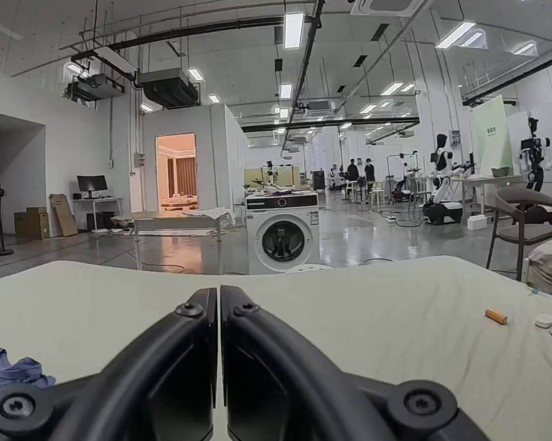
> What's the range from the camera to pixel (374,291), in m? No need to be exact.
0.95 m
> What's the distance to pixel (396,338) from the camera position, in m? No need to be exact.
0.64 m
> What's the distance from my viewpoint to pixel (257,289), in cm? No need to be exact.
106 cm
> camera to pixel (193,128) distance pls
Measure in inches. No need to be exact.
273 in
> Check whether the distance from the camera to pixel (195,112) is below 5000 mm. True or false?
False
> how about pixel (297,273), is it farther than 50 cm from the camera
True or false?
True
